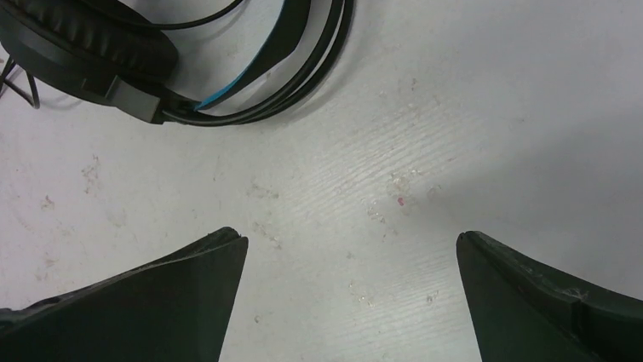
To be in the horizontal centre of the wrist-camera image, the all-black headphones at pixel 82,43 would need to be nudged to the right.
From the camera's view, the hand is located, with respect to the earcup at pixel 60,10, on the right.
